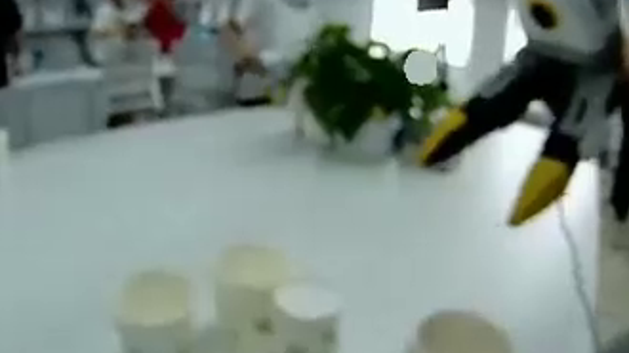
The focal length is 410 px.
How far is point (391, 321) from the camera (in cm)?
39.8
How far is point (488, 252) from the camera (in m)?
0.531
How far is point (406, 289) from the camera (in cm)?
45.2
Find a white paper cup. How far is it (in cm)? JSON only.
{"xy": [155, 321], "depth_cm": 26.6}
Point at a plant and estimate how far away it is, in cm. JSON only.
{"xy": [353, 83], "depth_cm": 81.2}
